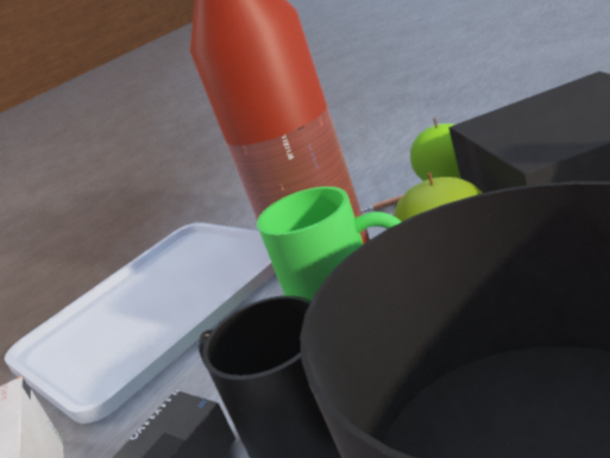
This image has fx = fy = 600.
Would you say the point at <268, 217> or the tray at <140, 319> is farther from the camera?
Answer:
Of the point at <268, 217> and the tray at <140, 319>, the one sitting further away is the tray at <140, 319>.
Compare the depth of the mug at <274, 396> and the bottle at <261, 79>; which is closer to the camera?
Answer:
Between the mug at <274, 396> and the bottle at <261, 79>, the one more in the foreground is the mug.
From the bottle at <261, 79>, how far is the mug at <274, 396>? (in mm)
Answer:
The real-world distance between the bottle at <261, 79> and the mug at <274, 396> is approximately 223 mm.
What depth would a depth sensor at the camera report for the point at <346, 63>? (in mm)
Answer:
The image puts the point at <346, 63> at a depth of 1300 mm.
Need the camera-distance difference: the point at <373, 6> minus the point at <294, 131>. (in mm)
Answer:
Along the depth axis, the point at <373, 6> lies beyond the point at <294, 131> by 1421 mm.
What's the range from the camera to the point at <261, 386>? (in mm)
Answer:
By my estimate, the point at <261, 386> is 330 mm from the camera.
